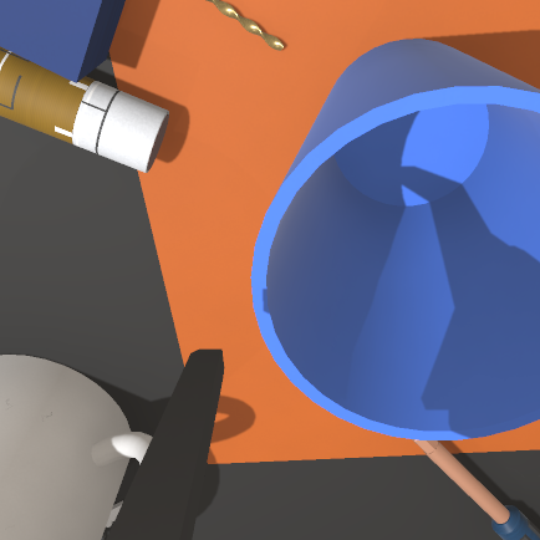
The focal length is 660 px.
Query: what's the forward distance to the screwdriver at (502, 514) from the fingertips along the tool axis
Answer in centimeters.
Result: 10.7 centimetres
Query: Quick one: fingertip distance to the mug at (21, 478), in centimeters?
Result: 16.9 centimetres
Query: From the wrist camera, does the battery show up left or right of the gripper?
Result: left
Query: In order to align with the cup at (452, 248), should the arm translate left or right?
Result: right
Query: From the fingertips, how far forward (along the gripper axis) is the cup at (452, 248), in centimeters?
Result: 9.1 centimetres
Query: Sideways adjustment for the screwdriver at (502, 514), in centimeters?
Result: 6.9 centimetres right
